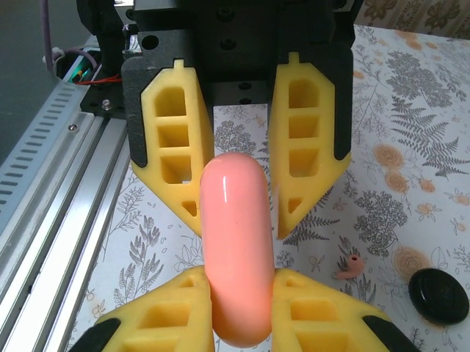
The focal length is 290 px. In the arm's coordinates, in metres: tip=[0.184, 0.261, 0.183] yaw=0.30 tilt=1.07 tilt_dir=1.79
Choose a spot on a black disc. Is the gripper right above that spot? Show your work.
Black disc: pixel (438, 295)
Where the gripper would land: (240, 284)
Error right in the image ≈ 0.200 m
Error up in the image ≈ 0.032 m (measured parallel to the ground, though from here the point appears below the landing spot)
Image right, in the arm's axes = (cos(yaw), sin(yaw)) = (cos(0.30), sin(0.30)) = (0.955, 0.296)
Image up, in the arm's axes = (-sin(yaw), cos(yaw)) = (-0.296, 0.955)
Move = error right × image right + error up × image up = 0.200 × (0.955, 0.296) + 0.032 × (-0.296, 0.955) = (0.182, 0.090) m
New position = tip + move = (0.184, 0.261) + (0.182, 0.090) = (0.366, 0.351) m
Length of the move = √(0.182² + 0.090²) = 0.203 m
Lined up (within 0.02 m)? 0.203 ≥ 0.02, so no
